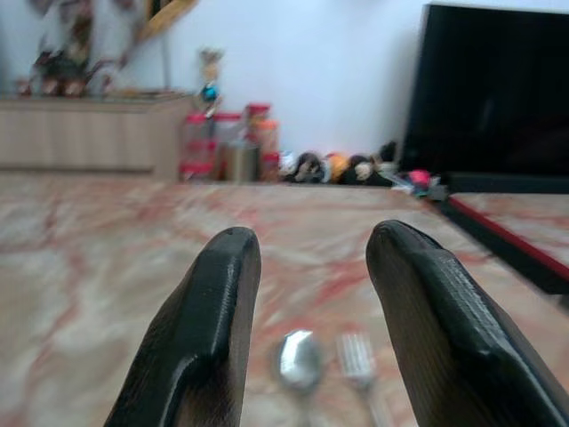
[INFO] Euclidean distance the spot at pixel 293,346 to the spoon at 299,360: 15 millimetres
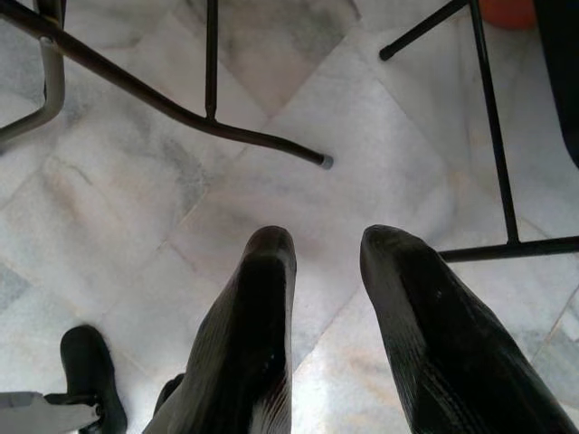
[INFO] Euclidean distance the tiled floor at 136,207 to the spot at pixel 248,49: 383 millimetres
